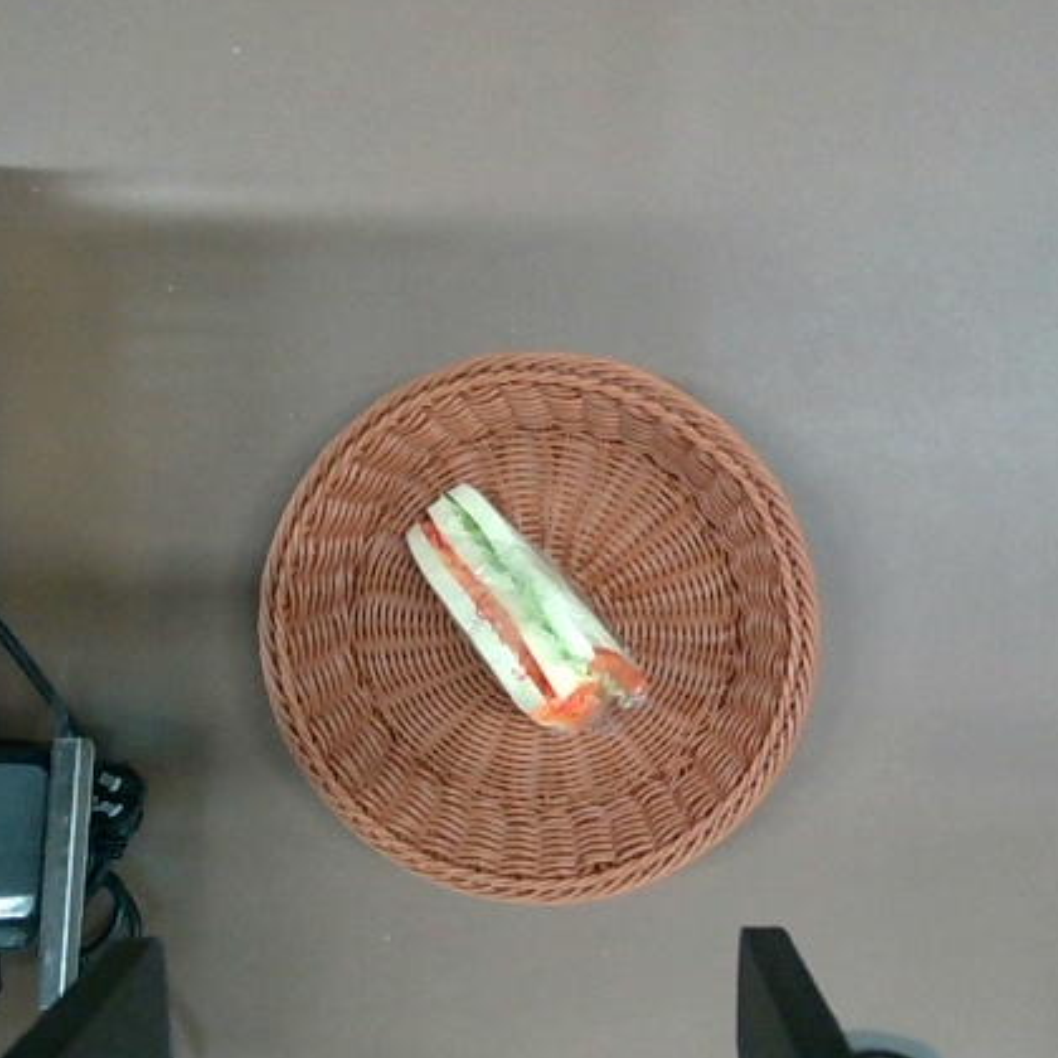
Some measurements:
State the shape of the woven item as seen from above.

It is round.

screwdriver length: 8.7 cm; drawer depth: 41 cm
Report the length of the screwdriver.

The screwdriver is 8.7 cm long.

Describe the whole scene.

A wrapped sandwich lies in a round, reddish-brown woven basket on a plain greyish-brown surface. At the lower left there is some dark equipment with a metal bar and black cables. Two dark gripper fingers reach in from the bottom edge.

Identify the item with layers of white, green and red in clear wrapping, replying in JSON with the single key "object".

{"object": "sandwich"}

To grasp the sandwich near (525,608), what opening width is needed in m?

Side to side, the width of the sandwich near (525,608) is about 0.055 metres.

